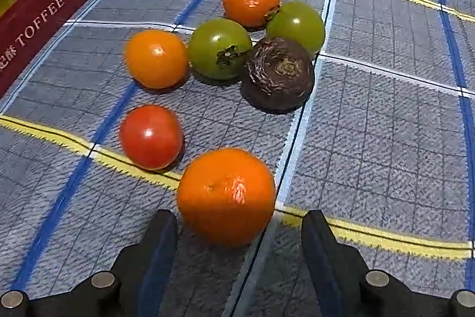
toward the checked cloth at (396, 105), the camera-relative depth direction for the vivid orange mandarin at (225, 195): farther
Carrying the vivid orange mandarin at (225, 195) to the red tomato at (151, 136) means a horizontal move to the left in the frame.
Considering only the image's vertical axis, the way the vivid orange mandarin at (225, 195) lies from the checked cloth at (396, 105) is down.
